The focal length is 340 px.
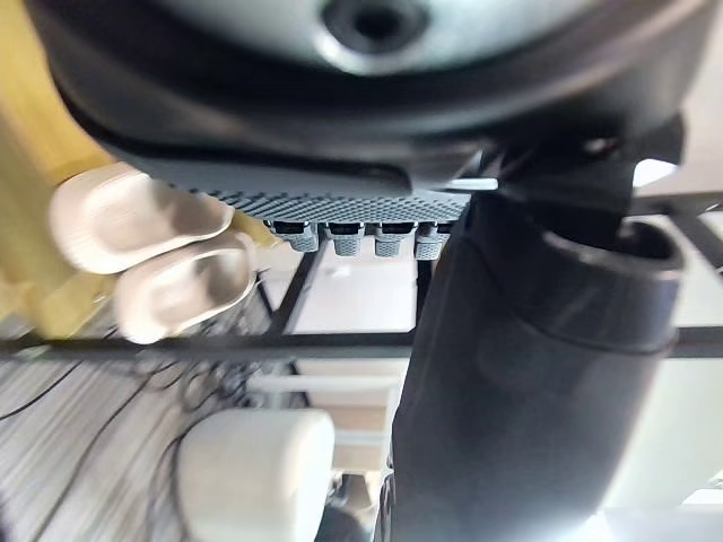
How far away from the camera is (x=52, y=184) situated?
1.025 feet

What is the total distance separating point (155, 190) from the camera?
1.262 ft

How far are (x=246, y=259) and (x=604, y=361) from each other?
51.3 centimetres

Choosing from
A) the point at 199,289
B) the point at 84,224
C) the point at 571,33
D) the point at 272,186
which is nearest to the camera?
the point at 571,33

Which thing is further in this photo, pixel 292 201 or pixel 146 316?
pixel 146 316

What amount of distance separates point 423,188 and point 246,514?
1.164 m

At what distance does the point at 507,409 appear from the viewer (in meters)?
0.054

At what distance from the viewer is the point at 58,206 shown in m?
0.294

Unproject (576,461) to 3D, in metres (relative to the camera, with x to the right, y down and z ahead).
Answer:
(0.032, 0.027, 0.053)

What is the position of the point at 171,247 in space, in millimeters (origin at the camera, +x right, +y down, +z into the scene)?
(-244, -47, 403)

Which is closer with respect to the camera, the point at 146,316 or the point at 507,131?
the point at 507,131

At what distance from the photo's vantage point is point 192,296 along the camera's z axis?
44.7cm

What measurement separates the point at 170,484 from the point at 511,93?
1.287 meters

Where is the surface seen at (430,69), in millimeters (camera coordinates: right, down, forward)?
(7, -28, 43)

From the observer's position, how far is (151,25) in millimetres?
40

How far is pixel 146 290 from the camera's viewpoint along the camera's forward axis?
0.384 meters

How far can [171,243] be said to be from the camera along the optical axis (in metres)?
0.399

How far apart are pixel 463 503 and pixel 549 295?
4.1 cm

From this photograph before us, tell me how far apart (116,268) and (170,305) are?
8.3 centimetres

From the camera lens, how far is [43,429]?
676mm

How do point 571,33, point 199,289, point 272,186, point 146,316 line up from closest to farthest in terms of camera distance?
point 571,33 < point 272,186 < point 146,316 < point 199,289

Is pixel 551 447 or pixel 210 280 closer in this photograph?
pixel 551 447

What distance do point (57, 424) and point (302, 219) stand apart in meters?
0.947
